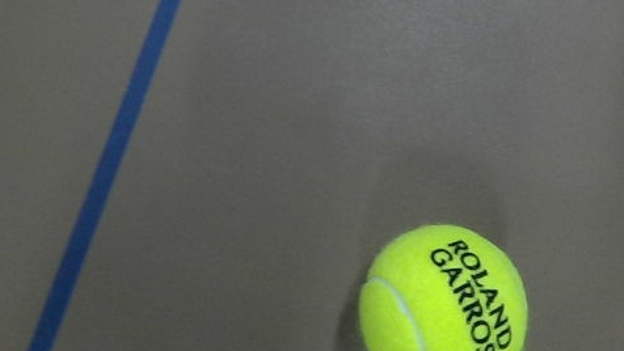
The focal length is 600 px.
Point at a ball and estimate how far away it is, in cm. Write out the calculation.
Pixel: (441, 299)
Edges: (365, 281), (524, 345)
Apparent size = sqrt((524 - 365)^2 + (345 - 281)^2) = 171 px
Actual size ≈ 6.7 cm
Distance from the camera = focal length * actual size / apparent size = 600 * 6.7 / 171 = 23.5 cm
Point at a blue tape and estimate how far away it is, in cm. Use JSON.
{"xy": [83, 233], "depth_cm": 28.3}
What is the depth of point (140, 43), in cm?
29.9
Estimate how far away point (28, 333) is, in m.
0.274
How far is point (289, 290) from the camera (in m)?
0.284
